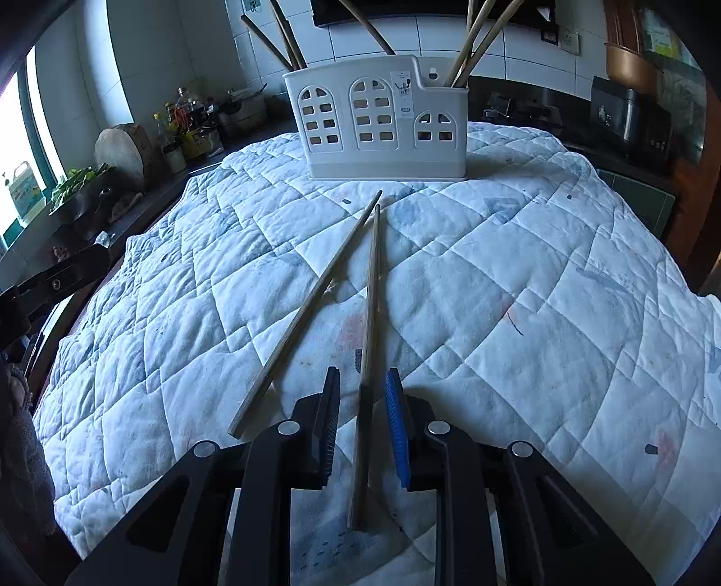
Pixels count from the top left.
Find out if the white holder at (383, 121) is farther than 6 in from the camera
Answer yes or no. Yes
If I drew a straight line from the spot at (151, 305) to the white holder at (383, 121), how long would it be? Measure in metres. 0.291 m
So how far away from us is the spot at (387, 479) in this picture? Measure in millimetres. 101 mm
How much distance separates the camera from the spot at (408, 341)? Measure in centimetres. 14.9 cm
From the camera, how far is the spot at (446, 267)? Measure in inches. 7.1 in
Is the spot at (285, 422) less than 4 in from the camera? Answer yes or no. Yes
